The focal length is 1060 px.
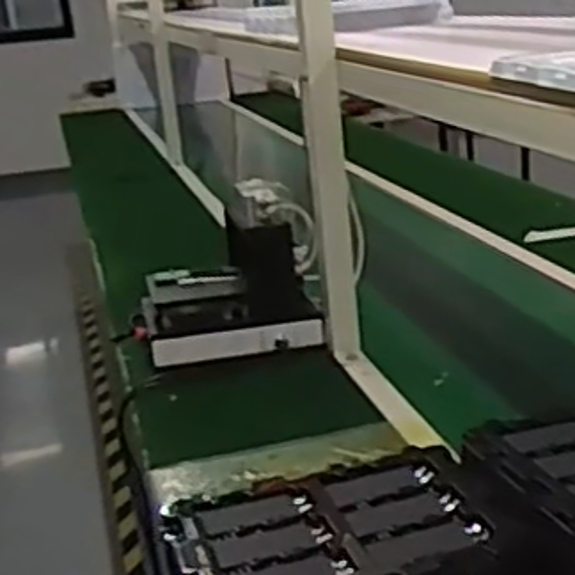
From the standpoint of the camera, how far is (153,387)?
1479mm

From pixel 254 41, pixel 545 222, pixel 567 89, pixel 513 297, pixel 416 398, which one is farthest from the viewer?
pixel 545 222

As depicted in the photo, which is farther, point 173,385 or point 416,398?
point 173,385

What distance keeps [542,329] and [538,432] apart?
69.4 cm

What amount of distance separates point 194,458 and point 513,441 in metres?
0.480

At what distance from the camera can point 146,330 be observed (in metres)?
1.592

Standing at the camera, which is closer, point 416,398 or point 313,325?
point 416,398

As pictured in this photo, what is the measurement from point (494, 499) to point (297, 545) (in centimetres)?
16.9

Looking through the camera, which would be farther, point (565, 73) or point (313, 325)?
point (313, 325)

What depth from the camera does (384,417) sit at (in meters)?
1.253

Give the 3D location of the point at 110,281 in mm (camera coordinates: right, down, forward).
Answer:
(-313, -10, 1917)

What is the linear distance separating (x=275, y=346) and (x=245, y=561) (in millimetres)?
689

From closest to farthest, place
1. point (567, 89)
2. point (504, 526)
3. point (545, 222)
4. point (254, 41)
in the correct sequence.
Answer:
point (567, 89), point (504, 526), point (254, 41), point (545, 222)

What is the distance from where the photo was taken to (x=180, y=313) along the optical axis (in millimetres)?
1565

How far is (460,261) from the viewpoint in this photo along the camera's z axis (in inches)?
68.42

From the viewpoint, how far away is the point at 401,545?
2.815 ft

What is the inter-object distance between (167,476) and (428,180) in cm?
131.0

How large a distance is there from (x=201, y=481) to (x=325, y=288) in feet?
1.356

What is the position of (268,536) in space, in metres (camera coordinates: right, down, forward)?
(-0.016, 0.213, 0.900)

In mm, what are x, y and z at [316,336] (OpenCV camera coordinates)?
(43, 71, 1541)

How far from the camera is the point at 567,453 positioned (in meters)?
0.938

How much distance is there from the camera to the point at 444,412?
4.236 ft

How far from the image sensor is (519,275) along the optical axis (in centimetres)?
168.5
